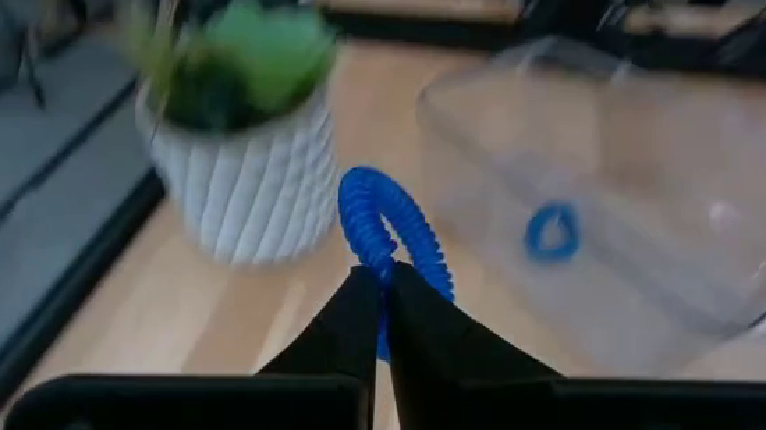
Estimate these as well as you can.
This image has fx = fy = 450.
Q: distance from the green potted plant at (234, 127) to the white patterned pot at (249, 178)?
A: 3.5 cm
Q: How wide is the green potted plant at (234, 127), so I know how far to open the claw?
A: 12.5 cm
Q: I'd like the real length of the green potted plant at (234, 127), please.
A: 18.6 cm
